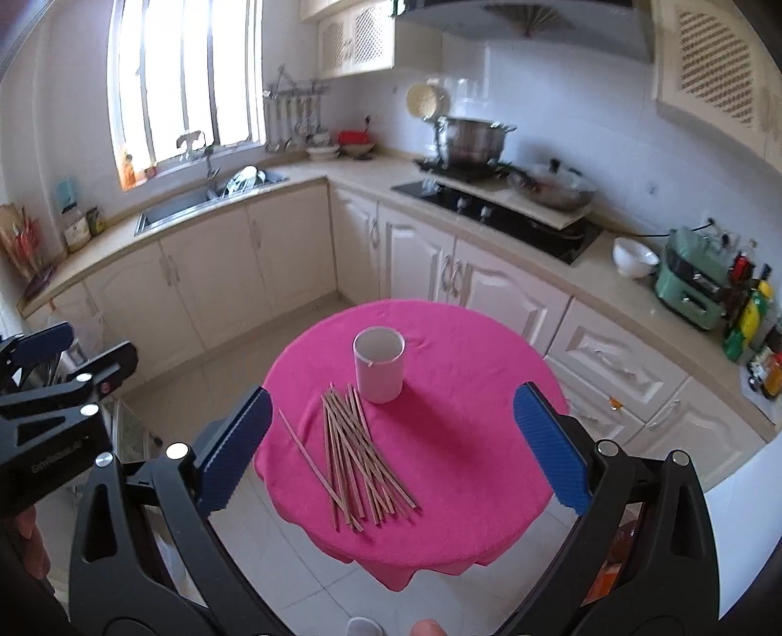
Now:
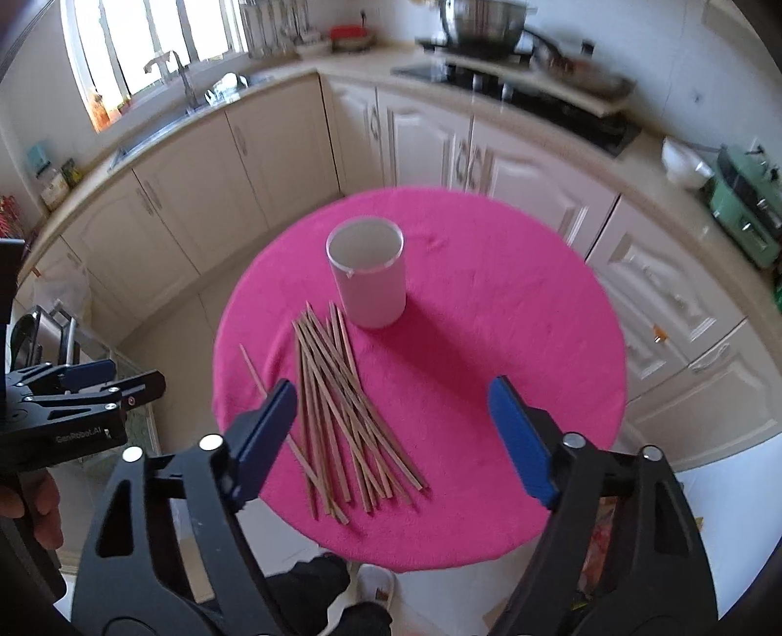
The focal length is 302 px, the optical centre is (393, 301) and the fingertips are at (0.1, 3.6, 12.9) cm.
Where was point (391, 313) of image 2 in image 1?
[393, 393]
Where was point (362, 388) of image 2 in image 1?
[372, 441]
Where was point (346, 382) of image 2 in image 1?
[361, 437]
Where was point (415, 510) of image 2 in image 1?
[411, 522]
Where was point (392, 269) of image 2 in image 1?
[396, 362]
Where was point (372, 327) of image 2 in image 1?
[378, 402]
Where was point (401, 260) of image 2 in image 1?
[402, 356]
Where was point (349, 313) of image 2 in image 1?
[362, 392]
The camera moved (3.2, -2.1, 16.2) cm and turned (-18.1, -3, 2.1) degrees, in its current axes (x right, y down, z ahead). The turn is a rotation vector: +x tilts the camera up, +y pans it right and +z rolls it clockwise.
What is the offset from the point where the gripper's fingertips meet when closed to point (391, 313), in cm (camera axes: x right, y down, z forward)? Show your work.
In image 1: (393, 393)
Lens distortion: small
With the camera's turn undone = (393, 393) rotated by (18.1, 3, -2.1) degrees = (410, 295)
Parallax in x = 410 - 391 = 19 px
Pixels from centre = 410 - 393 = 17 px
Depth = (focal length * move right - pixels from centre * move ahead) / parallax = (302 * 3.2 - 17 * 16.2) / 19 = (966.4 - 275.4) / 19 = 691 / 19 = 36.4 cm
Right of the camera = (x - centre x) * depth / focal length = (391 - 393) * 36.4 / 302 = -0.2 cm
Down from the camera = (y - centre y) * depth / focal length = (313 - 301) * 36.4 / 302 = 1.4 cm
From the fingertips = (right, down, depth) - fingertips = (-0.2, 1.4, 36.4) - (0.1, 3.6, 12.9) = (-0.3, -2.2, 23.5) cm
If I closed now, would that point be between the fingertips? no
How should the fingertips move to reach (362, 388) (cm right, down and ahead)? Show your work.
In image 1: (372, 441)
Lens distortion: too large to triangulate
Depth ~ 32.7 cm
Right of the camera ~ -3.5 cm
Down from the camera ~ 9.7 cm
From the fingertips = (right, down, depth) - fingertips = (-3.5, 9.7, 32.7) - (0.1, 3.6, 12.9) = (-3.6, 6.1, 19.8) cm
If I closed now, would that point be between the fingertips? no
